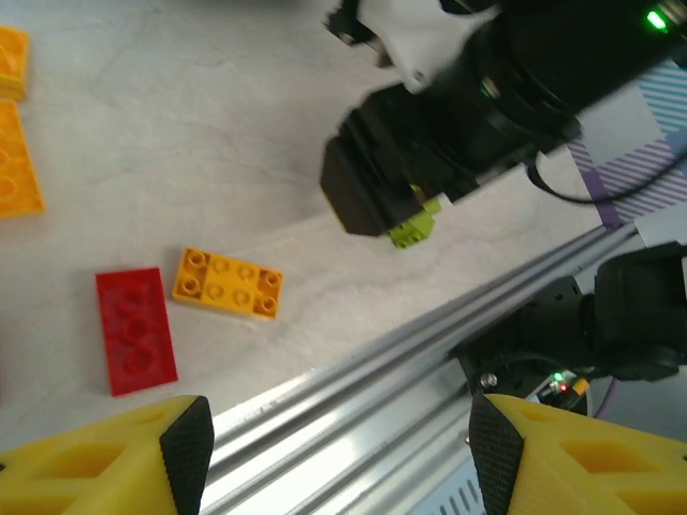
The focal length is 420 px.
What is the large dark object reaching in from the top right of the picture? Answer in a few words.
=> A black robot arm
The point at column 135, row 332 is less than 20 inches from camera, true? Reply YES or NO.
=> YES
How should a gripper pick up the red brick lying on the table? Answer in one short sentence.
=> Align the jaws with its two long sides and close them gently before lifting.
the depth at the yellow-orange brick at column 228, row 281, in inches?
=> 9.9 inches
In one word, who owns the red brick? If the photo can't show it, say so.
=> Unknown
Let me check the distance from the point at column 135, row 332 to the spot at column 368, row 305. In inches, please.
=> 6.5 inches
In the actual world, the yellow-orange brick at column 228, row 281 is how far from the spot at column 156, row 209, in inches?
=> 2.6 inches
